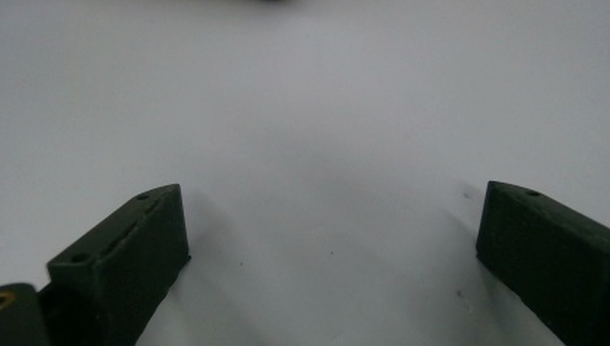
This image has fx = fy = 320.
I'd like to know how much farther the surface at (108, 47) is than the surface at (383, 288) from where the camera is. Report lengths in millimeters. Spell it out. Fifty millimetres
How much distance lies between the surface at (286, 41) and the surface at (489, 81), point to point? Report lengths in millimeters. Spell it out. One hundred four millimetres
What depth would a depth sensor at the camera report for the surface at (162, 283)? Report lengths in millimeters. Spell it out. Seventy-eight millimetres
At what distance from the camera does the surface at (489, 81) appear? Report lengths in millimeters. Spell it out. One hundred fifty-five millimetres
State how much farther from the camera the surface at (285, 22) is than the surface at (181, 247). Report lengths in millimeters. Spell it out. Eighty-one millimetres
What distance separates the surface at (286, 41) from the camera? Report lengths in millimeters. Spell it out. One hundred sixty-five millimetres
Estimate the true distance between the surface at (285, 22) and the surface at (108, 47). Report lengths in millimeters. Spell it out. Ninety-three millimetres
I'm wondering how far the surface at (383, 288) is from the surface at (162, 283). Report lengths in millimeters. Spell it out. Seventy-three millimetres
